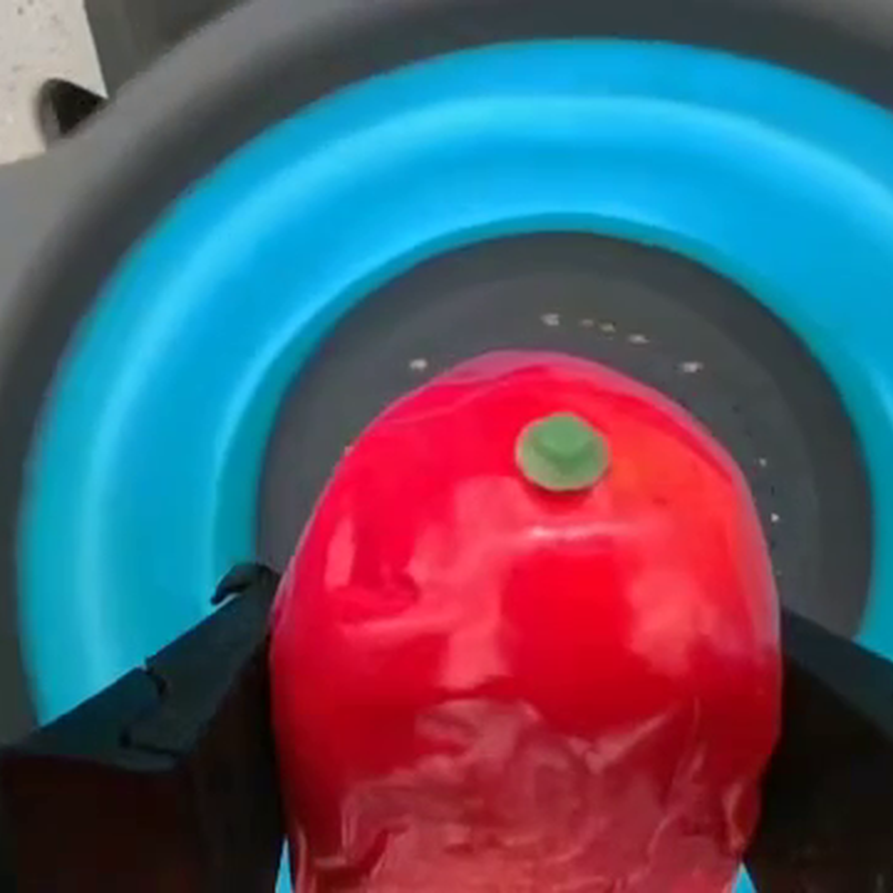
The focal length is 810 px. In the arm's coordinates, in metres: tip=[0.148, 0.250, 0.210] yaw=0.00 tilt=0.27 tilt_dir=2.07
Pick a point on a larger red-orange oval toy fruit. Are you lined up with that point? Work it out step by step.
Larger red-orange oval toy fruit: at (527, 631)
Going straight down, the gripper lands at: (494, 594)
Error right in the image: about 0.005 m
Error up in the image: about 0.008 m (measured in the arm's xy plane; from this camera angle, the point appears below the landing spot)
Image right, in the arm's axes = (cos(yaw), sin(yaw)) = (cos(0.00), sin(0.00)) = (1.000, 0.000)
Image up, in the arm's axes = (-sin(yaw), cos(yaw)) = (0.000, 1.000)
Move = error right * image right + error up * image up = 0.005 * (1.000, 0.000) + 0.008 * (0.000, 1.000) = (0.005, 0.008) m
Goal = tip + move = (0.148, 0.250) + (0.005, 0.008) = (0.153, 0.258) m
Distance to move = sqrt(0.005^2 + 0.008^2) = 0.009 m
Lined up (within 0.02 m)? 0.009 < 0.02, so yes
